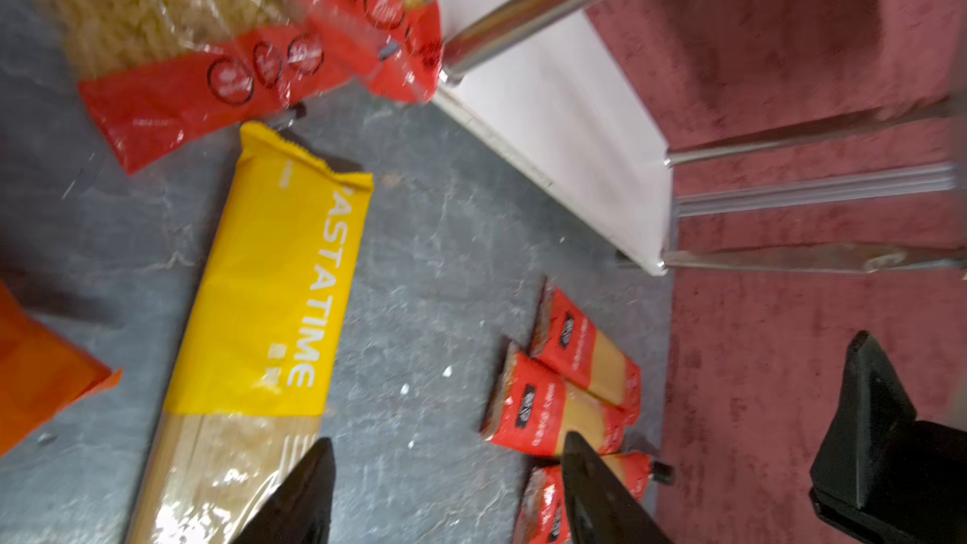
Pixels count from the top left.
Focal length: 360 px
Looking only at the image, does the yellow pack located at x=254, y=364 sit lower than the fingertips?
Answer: no
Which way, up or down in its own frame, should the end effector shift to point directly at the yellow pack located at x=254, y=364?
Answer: down
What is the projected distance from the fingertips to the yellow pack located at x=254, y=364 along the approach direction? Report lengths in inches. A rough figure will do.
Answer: approximately 4 inches
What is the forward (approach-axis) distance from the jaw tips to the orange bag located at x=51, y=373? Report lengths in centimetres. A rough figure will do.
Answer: approximately 4 centimetres
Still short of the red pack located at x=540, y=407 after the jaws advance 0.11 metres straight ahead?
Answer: yes
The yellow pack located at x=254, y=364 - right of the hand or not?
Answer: no
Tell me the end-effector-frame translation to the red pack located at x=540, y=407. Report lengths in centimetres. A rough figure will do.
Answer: 10 centimetres right, 22 centimetres down and 21 centimetres forward
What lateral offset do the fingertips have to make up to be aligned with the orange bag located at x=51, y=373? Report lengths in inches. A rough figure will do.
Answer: 6 inches left
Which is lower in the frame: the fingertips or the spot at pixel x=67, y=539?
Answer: the spot at pixel x=67, y=539
